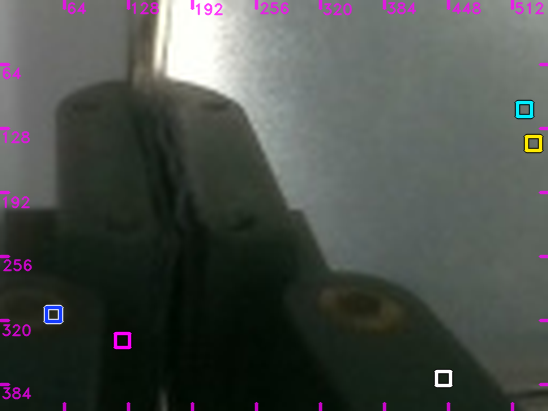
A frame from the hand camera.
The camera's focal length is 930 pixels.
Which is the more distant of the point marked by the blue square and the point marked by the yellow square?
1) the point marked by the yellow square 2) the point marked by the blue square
1
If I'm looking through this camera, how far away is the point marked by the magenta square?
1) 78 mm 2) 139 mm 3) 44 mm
1
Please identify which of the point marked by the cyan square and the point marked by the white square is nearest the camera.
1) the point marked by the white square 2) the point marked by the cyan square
1
